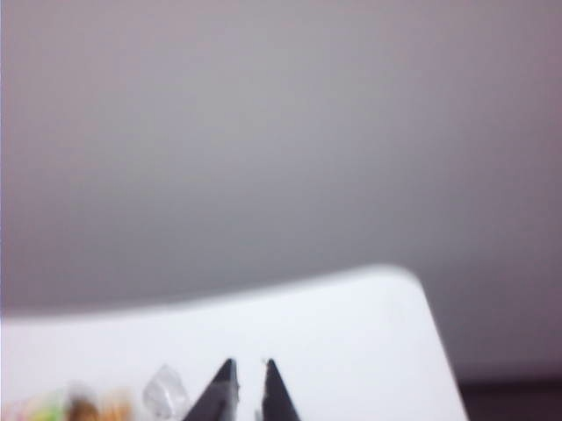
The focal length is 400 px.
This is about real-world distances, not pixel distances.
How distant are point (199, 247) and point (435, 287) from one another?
53.3 cm

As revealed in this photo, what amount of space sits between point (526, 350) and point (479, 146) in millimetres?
583

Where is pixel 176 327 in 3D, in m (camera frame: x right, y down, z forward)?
(-0.142, 0.154, 0.521)

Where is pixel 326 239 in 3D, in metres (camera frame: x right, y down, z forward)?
(0.085, 0.063, 0.846)

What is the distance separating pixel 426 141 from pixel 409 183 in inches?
3.44

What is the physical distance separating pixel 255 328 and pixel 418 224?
45.8cm

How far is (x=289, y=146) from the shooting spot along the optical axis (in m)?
0.738

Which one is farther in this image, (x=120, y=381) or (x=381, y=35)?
(x=381, y=35)

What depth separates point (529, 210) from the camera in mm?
775

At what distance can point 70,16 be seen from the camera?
1.936 feet

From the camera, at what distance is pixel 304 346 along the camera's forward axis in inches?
17.47

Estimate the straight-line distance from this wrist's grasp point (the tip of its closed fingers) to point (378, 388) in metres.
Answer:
0.323

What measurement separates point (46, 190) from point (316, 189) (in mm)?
549

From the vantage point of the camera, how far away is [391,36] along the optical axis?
2.041ft

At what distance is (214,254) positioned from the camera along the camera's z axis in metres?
0.893

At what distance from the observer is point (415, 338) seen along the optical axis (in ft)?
1.381

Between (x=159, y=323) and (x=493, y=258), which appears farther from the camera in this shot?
(x=493, y=258)

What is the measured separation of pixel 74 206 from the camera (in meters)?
0.834

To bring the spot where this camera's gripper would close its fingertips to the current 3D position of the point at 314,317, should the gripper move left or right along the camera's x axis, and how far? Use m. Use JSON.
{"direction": "right", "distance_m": 0.044}

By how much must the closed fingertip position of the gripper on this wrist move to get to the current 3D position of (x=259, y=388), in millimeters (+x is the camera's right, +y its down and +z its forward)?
(-18, 144, 309)

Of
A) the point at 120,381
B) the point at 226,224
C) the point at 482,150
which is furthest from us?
the point at 226,224

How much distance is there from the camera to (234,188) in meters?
0.794

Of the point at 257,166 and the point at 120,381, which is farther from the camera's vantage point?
the point at 257,166

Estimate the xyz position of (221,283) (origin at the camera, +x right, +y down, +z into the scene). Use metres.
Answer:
(-0.151, 0.175, 0.939)

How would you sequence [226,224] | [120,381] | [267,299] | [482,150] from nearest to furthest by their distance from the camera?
1. [120,381]
2. [267,299]
3. [482,150]
4. [226,224]

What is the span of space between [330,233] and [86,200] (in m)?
0.508

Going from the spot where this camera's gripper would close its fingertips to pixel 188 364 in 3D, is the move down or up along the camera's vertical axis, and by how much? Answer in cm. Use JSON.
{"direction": "down", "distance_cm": 13.9}
